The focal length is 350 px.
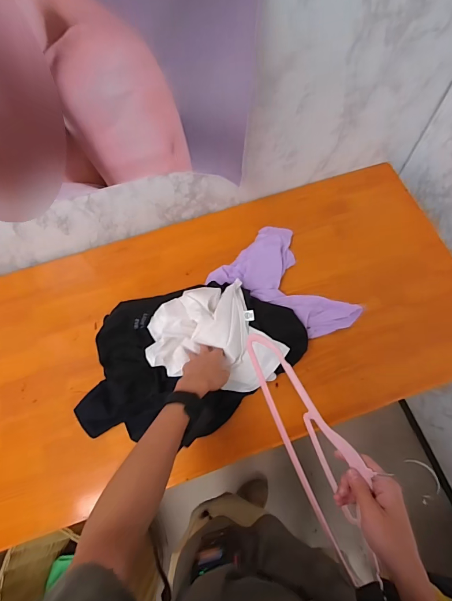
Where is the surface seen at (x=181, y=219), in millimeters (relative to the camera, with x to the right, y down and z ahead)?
(-113, -202, 913)

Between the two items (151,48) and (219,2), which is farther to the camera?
(151,48)

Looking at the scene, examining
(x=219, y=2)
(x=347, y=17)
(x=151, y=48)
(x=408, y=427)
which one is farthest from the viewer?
(x=408, y=427)

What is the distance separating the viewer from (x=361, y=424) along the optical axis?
4.054ft

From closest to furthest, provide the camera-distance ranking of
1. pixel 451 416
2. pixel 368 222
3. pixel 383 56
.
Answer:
pixel 383 56 → pixel 368 222 → pixel 451 416

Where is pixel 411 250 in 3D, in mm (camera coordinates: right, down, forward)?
(466, -120, 890)

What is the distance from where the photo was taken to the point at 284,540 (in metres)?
0.515

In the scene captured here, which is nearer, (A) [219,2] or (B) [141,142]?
(A) [219,2]

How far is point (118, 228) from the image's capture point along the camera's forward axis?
87.7cm

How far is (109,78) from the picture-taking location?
58.8cm

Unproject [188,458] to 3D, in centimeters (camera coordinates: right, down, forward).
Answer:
(-7.5, 32.0, 68.0)

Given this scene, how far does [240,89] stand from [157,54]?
0.457ft

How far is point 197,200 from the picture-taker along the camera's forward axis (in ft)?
2.884

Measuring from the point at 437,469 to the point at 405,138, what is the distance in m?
1.185

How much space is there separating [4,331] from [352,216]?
2.895 ft

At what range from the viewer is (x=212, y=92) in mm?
627

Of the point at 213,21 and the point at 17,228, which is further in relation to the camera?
the point at 17,228

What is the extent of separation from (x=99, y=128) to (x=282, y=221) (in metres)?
0.486

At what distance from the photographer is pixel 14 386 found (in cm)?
73.3

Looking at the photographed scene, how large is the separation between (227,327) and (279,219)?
405 mm

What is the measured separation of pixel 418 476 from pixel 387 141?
114.7 centimetres

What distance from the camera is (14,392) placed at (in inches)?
28.70

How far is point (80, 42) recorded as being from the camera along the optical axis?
1.754 feet
